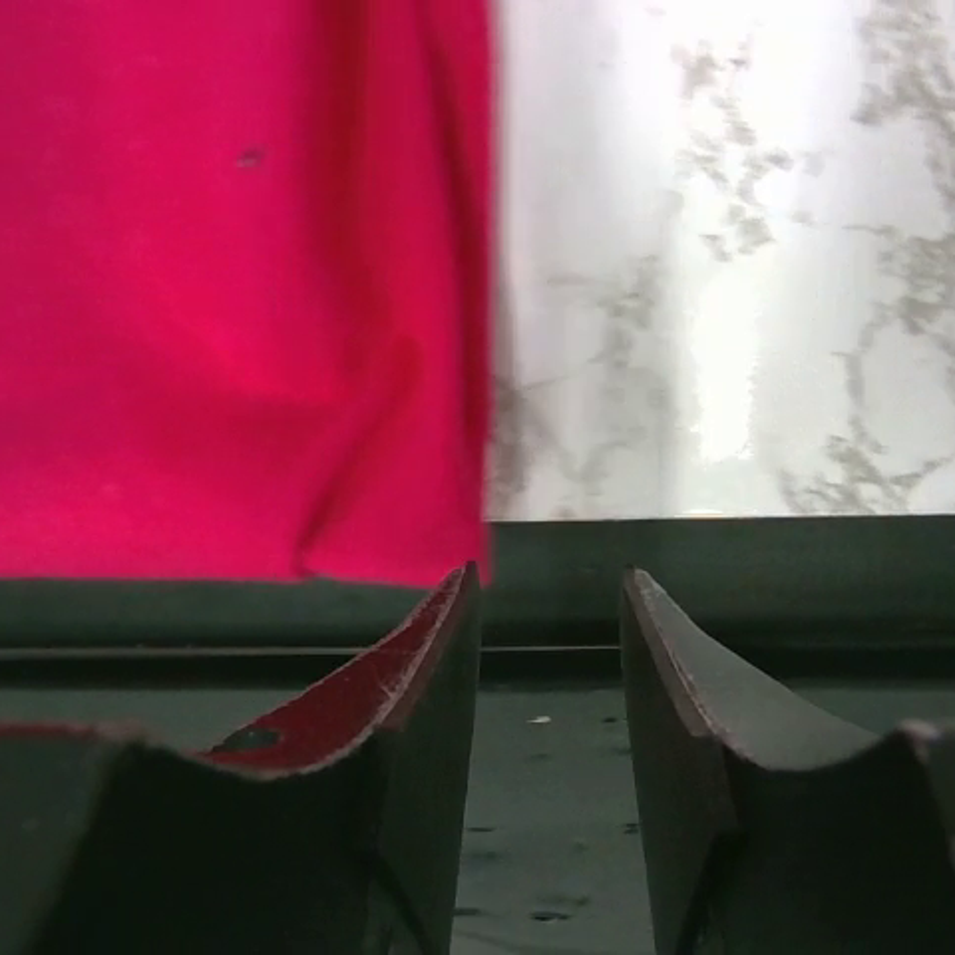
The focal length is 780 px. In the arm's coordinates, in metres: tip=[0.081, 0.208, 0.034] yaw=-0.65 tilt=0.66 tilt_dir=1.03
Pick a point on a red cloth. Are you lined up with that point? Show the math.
Red cloth: at (211, 209)
Going straight down, the gripper lands at: (561, 542)
Gap right in the picture ≈ -0.069 m
Gap up in the picture ≈ 0.072 m
Picture right, in the arm's axes = (cos(yaw), sin(yaw)) = (cos(-0.65), sin(-0.65)) = (0.796, -0.605)
Picture up, in the arm's axes = (-sin(yaw), cos(yaw)) = (0.605, 0.796)
Move = gap right × picture right + gap up × picture up = -0.069 × (0.796, -0.605) + 0.072 × (0.605, 0.796) = (-0.011, 0.099) m
New position = tip + move = (0.081, 0.208) + (-0.011, 0.099) = (0.070, 0.307) m
Distance to move = √((-0.011)² + 0.099²) = 0.100 m
Lined up (within 0.02 m)? 0.100 ≥ 0.02, so no
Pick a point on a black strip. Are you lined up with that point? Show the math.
Black strip: at (838, 581)
Going straight down, the gripper lands at: (561, 542)
Gap right in the picture ≈ 0.063 m
Gap up in the picture ≈ -0.009 m
Picture right, in the arm's axes = (cos(yaw), sin(yaw)) = (cos(-0.65), sin(-0.65)) = (0.796, -0.605)
Picture up, in the arm's axes = (-sin(yaw), cos(yaw)) = (0.605, 0.796)
Move = gap right × picture right + gap up × picture up = 0.063 × (0.796, -0.605) + (-0.009) × (0.605, 0.796) = (0.045, -0.045) m
New position = tip + move = (0.081, 0.208) + (0.045, -0.045) = (0.126, 0.163) m
Distance to move = √(0.045² + (-0.045)²) = 0.064 m
Lined up (within 0.02 m)? 0.064 ≥ 0.02, so no
